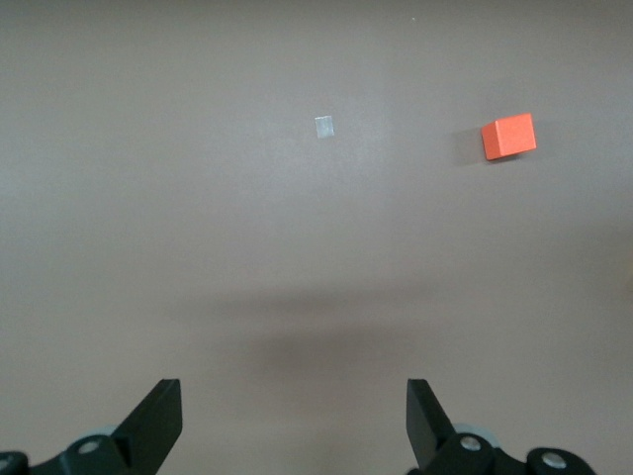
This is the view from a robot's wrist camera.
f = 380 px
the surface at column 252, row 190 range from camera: 568 mm
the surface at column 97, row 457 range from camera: 99 mm
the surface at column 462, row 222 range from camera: 570 mm
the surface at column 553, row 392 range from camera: 589 mm
